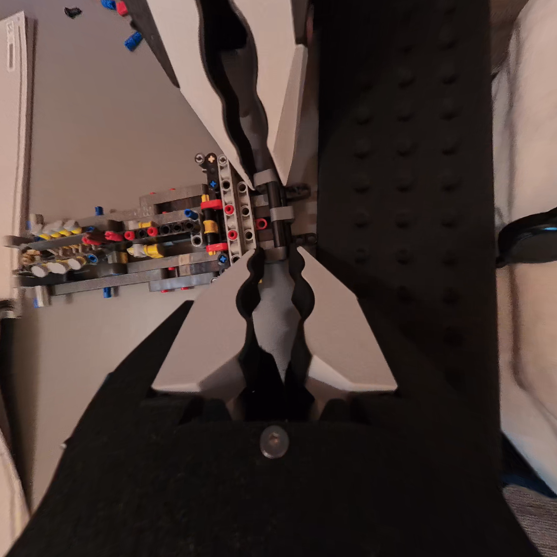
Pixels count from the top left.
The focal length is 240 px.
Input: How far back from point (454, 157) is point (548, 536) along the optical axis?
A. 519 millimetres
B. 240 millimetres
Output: A
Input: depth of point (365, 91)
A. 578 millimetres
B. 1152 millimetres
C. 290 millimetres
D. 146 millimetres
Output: D
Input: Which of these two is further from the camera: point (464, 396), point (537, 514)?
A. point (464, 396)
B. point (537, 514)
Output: B
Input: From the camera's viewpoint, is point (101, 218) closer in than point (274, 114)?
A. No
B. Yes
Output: A
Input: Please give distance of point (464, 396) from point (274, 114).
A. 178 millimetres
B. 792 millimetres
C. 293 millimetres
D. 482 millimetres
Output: A
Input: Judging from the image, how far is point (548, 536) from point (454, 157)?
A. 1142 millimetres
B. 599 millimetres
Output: A
